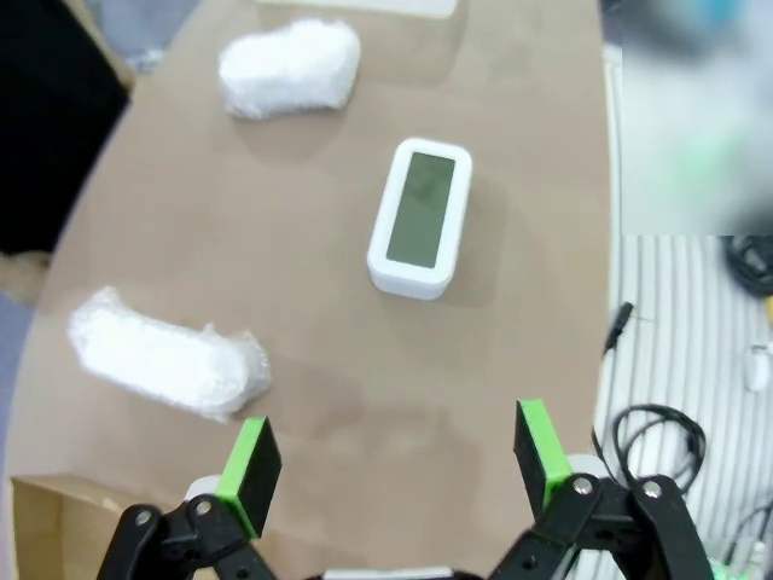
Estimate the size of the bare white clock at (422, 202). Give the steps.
True span ≈ 14.1 cm
Edges: (404, 295), (435, 142)
Span in pixels = √((435 - 404)² + (295 - 142)²) = 156 px
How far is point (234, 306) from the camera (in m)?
0.388
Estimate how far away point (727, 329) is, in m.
0.511
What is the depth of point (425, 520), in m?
0.334
